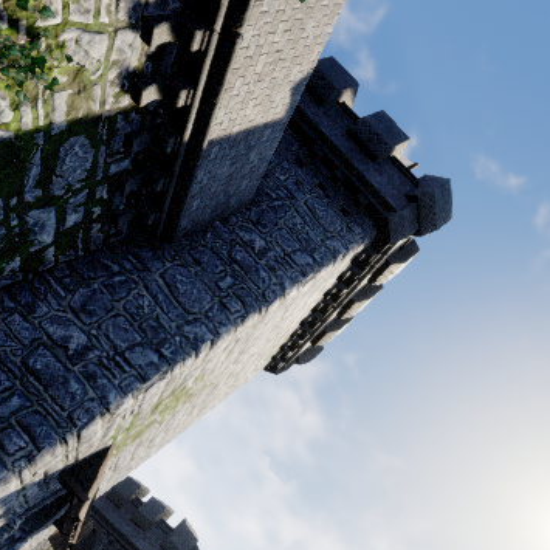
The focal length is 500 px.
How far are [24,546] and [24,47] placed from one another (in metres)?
12.4

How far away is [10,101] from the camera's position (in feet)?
22.7

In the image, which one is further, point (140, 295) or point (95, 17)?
point (140, 295)

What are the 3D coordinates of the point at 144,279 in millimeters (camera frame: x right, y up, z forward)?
(-2707, -169, 11053)

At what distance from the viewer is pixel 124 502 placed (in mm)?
31930

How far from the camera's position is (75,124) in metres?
7.94

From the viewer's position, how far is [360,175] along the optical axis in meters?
15.2

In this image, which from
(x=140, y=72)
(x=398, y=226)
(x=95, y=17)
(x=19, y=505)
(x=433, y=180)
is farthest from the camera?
(x=433, y=180)

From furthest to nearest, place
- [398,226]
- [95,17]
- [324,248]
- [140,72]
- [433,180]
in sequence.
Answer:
[433,180]
[398,226]
[324,248]
[140,72]
[95,17]

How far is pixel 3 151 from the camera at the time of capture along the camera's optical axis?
24.4 feet

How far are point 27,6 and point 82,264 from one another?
5783 millimetres

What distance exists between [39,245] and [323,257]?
673 centimetres

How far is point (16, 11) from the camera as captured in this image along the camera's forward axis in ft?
20.1

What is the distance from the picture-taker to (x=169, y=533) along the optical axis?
3012cm

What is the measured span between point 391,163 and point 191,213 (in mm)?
7702

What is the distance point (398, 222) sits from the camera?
1486cm

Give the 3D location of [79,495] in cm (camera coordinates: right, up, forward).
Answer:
(-385, -444, 997)

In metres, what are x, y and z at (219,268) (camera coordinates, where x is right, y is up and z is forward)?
(-1.24, 0.08, 11.93)

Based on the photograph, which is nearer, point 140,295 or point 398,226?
point 140,295

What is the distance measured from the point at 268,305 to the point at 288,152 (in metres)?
5.35

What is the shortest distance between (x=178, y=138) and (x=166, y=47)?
1.57 m

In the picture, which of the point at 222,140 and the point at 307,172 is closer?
the point at 222,140

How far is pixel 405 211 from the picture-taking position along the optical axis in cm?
1491
